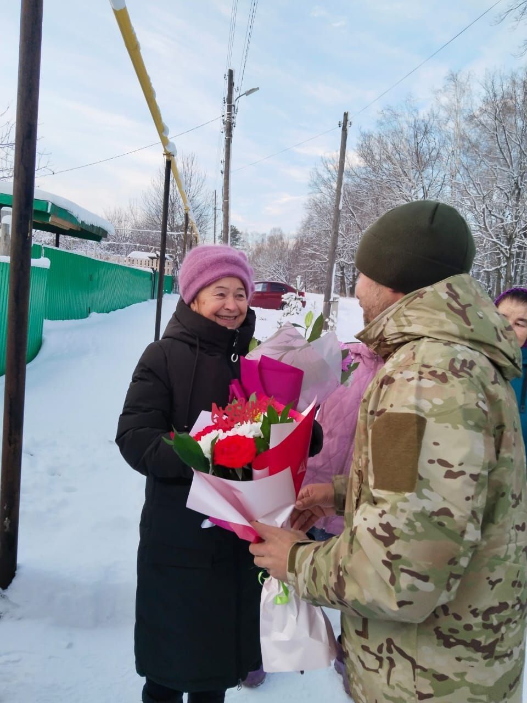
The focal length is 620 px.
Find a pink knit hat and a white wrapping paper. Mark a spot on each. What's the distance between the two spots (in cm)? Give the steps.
Pink knit hat: pixel (213, 269), depth ~ 200.7 cm
White wrapping paper: pixel (306, 361), depth ~ 182.4 cm
Offset in the image plane ~ 40.9 cm
Depth offset = 200.7 - 182.4 = 18.3 cm
Straight-line distance = sqrt(offset in the image plane**2 + depth offset**2) = sqrt(40.9**2 + 18.3**2) = 44.8 cm
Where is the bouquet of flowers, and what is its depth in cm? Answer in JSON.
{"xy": [260, 491], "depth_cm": 141.7}
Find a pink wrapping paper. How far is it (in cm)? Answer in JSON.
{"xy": [263, 486], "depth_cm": 141.3}
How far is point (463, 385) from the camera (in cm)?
115.7
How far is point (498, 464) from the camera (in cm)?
121.1
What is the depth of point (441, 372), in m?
1.171
